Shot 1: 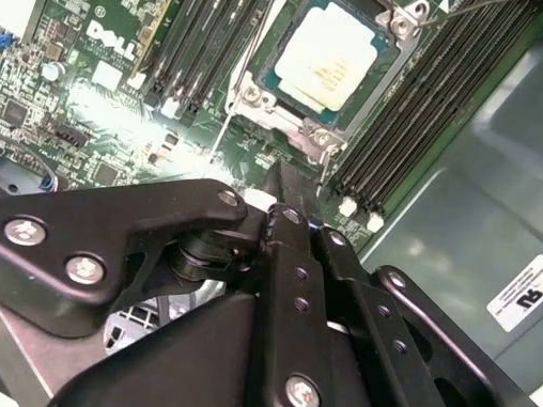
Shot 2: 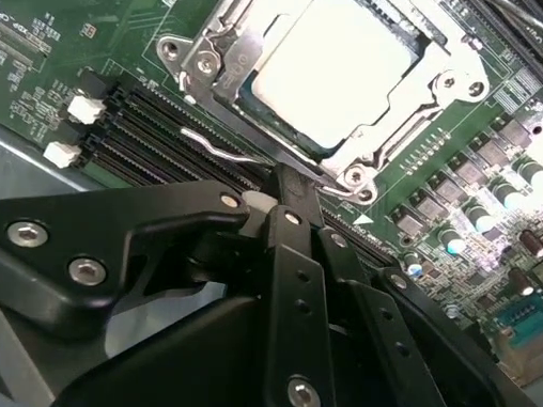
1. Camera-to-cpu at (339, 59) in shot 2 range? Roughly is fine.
The cpu at (339, 59) in shot 2 is at a depth of 6 in.
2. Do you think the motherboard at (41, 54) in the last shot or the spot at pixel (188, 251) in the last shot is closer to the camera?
Depth-wise, of the motherboard at (41, 54) in the last shot and the spot at pixel (188, 251) in the last shot, the nearer is the spot at pixel (188, 251) in the last shot.
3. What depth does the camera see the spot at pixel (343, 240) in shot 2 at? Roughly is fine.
The distance from the camera to the spot at pixel (343, 240) in shot 2 comes out to 5 in.
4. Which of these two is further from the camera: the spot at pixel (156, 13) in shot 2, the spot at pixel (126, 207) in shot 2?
Ranking the spot at pixel (156, 13) in shot 2 and the spot at pixel (126, 207) in shot 2 by depth, the farther comes out as the spot at pixel (156, 13) in shot 2.
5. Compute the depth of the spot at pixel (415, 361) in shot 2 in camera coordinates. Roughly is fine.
The estimated depth of the spot at pixel (415, 361) in shot 2 from the camera is 3 in.
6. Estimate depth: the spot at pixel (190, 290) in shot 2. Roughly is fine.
In camera coordinates, the spot at pixel (190, 290) in shot 2 has a depth of 4 in.
